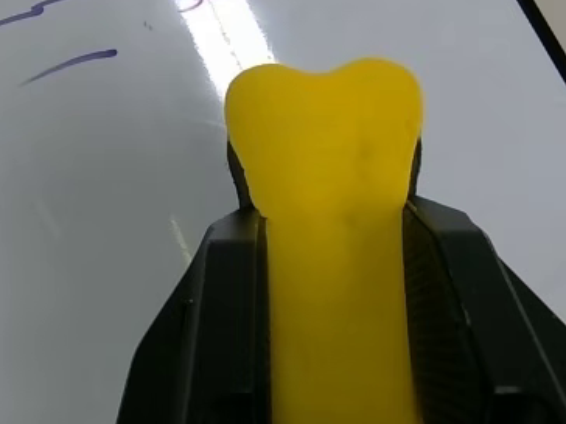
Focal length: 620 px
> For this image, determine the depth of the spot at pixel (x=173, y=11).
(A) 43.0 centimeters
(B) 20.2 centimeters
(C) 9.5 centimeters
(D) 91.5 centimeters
B
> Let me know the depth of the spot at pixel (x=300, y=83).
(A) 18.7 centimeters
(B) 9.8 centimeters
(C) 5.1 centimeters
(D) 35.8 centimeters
B
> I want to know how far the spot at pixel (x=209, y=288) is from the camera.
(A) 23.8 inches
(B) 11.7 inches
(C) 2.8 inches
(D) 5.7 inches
C
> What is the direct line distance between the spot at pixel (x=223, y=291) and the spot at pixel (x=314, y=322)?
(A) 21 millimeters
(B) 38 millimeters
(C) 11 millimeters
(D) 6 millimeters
A
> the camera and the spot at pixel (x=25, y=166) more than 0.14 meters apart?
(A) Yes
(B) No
A
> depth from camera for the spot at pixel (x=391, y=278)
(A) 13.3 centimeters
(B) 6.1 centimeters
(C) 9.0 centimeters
C
